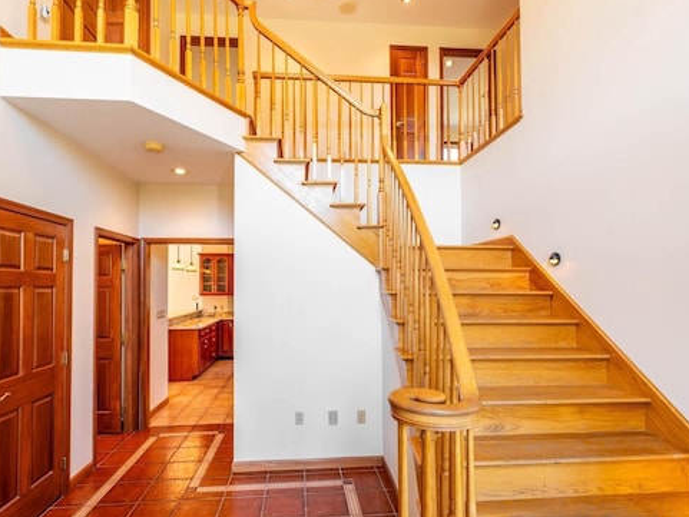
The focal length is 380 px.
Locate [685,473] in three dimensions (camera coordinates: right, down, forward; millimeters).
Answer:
(1574, 1000, 1801)

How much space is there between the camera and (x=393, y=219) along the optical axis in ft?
9.41

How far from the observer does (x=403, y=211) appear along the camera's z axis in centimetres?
259

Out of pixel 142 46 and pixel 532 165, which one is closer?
pixel 532 165

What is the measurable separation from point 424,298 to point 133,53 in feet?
7.07

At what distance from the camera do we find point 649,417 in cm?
206

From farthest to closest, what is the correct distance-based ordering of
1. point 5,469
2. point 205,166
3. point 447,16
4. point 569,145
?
point 447,16 → point 205,166 → point 569,145 → point 5,469

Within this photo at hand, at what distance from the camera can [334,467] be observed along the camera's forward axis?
303cm

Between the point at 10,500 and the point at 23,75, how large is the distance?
2448 millimetres

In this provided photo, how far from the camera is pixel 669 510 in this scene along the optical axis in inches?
66.0

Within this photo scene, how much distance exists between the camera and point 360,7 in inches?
209

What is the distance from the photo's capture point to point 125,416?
3747 mm

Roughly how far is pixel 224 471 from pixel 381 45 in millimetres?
5703

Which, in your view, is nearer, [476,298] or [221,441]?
[476,298]

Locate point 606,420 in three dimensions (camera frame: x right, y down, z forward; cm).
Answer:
(139, 87, 207)

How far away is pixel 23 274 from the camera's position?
2252 mm

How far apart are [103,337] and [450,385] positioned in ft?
11.8

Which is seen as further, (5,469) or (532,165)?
(532,165)

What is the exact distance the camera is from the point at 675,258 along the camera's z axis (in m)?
1.94

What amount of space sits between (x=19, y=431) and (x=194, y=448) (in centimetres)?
149

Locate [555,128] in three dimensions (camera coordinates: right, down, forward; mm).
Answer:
(1505, -928, 2884)

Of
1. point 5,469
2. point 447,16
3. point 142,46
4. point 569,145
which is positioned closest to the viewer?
point 5,469

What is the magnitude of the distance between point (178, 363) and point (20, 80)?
15.3ft
